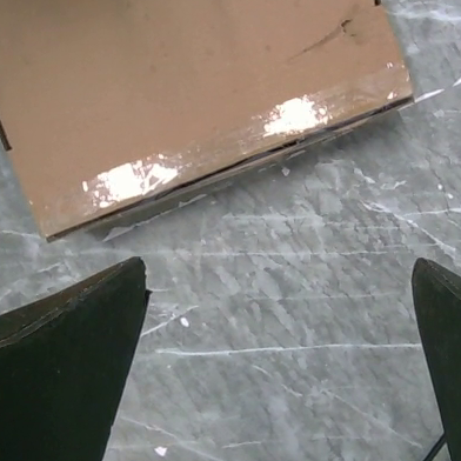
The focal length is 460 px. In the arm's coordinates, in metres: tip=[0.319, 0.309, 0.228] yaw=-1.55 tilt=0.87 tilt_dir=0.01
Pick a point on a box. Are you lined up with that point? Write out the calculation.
Box: pixel (148, 65)
Where the gripper would land if it went straight down: (286, 234)
Gap right in the image: about -0.088 m
Gap up in the image: about 0.111 m
Image right, in the arm's axes = (cos(yaw), sin(yaw)) = (cos(-1.55), sin(-1.55)) = (0.021, -1.000)
Image up, in the arm's axes = (-sin(yaw), cos(yaw)) = (1.000, 0.021)
Move = gap right * image right + gap up * image up = -0.088 * (0.021, -1.000) + 0.111 * (1.000, 0.021) = (0.109, 0.090) m
Target = tip + move = (0.319, 0.309) + (0.109, 0.090) = (0.428, 0.399) m
Distance to move = sqrt(0.109^2 + 0.090^2) = 0.141 m
Lined up (within 0.02 m)? 0.141 >= 0.02, so no
